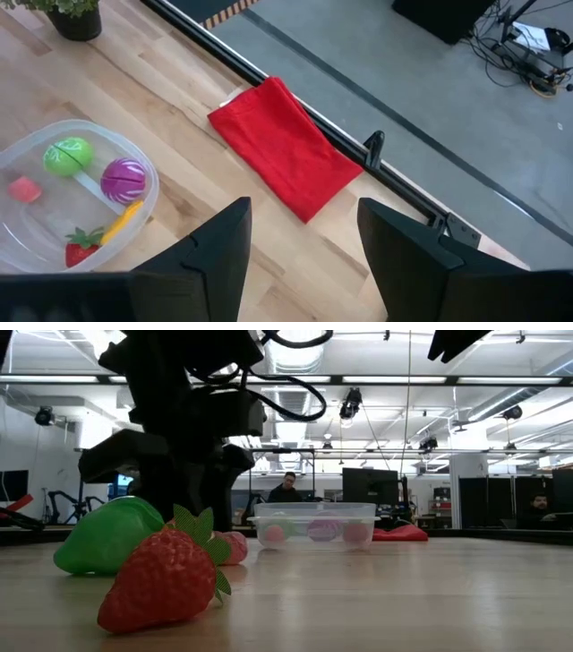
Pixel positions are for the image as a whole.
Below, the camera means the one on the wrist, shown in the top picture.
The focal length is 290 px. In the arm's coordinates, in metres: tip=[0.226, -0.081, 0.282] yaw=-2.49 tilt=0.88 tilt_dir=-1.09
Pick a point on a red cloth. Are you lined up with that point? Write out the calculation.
Red cloth: at (284, 147)
Spot straight below the gripper: (245, 285)
Error right in the picture ≈ 0.046 m
Error up in the picture ≈ 0.204 m
Picture right, in the arm's axes = (cos(yaw), sin(yaw)) = (cos(-2.49), sin(-2.49)) = (-0.795, -0.606)
Picture up, in the arm's axes = (-sin(yaw), cos(yaw)) = (0.606, -0.795)
Move = error right * picture right + error up * picture up = 0.046 * (-0.795, -0.606) + 0.204 * (0.606, -0.795) = (0.087, -0.190) m
New position = tip + move = (0.226, -0.081) + (0.087, -0.190) = (0.313, -0.271) m
Distance to move = sqrt(0.087^2 + (-0.190)^2) = 0.209 m
Lined up (within 0.02 m)? 0.209 >= 0.02, so no
